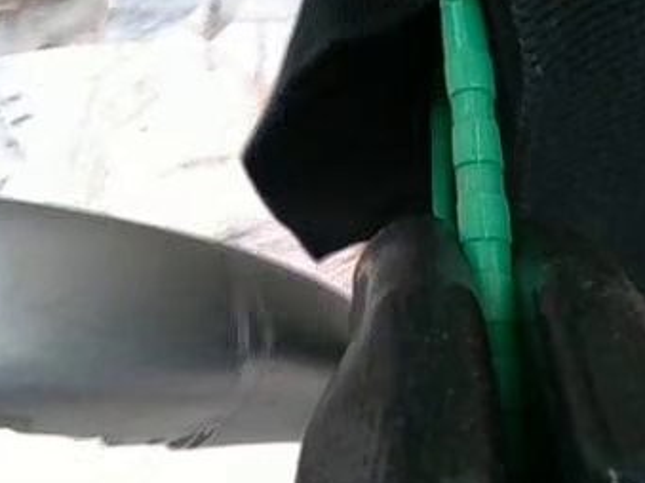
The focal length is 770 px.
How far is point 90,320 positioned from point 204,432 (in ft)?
0.258

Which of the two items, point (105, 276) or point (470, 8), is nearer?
point (470, 8)

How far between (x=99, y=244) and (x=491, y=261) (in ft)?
0.743

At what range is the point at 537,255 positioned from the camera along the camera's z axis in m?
0.073

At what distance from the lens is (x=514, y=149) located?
88 mm

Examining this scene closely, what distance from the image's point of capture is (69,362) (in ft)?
0.874

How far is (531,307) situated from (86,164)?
1.094 meters

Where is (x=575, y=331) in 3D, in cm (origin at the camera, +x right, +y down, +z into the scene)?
(2.2, 0.8, 6.3)

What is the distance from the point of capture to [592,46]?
0.086 m

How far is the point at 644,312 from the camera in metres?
0.066

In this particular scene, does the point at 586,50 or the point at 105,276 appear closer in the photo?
the point at 586,50

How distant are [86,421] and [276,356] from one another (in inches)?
2.91

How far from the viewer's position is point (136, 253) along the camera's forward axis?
28.7 centimetres

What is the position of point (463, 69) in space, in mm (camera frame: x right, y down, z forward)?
(16, -19, 86)

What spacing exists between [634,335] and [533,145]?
0.032 m

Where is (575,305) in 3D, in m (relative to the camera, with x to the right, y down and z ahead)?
(0.022, 0.006, 0.066)

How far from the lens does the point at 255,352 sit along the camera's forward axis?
30.4cm

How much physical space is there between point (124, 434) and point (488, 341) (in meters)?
0.261

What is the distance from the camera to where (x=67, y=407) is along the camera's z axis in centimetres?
27.6

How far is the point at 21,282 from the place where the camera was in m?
0.262
